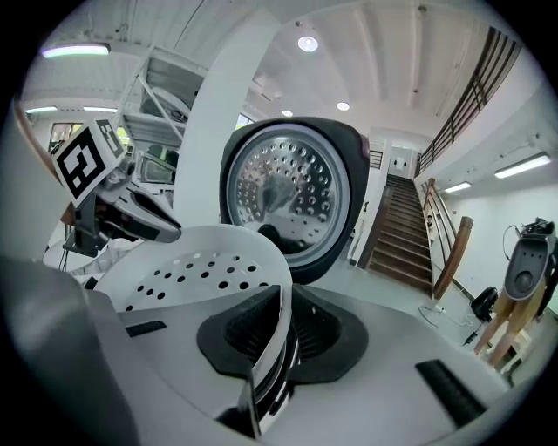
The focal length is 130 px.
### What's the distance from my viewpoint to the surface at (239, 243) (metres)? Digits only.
0.160

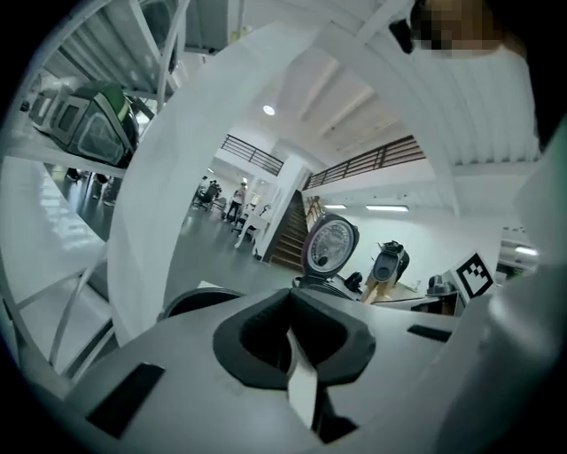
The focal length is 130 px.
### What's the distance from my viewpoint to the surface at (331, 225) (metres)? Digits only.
0.502

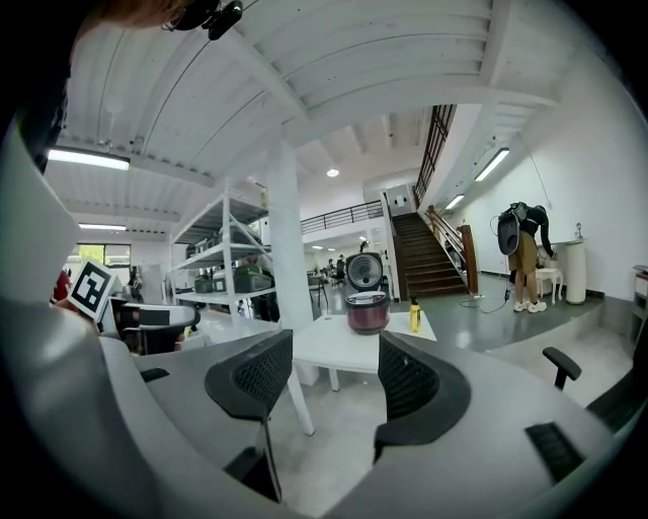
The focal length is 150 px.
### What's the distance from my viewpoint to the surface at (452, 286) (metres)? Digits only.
2.596

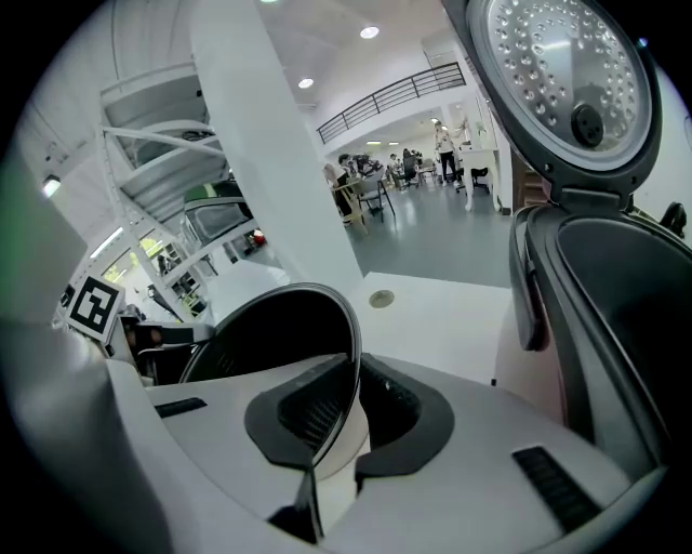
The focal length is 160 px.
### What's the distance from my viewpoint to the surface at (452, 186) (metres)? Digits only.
3.060

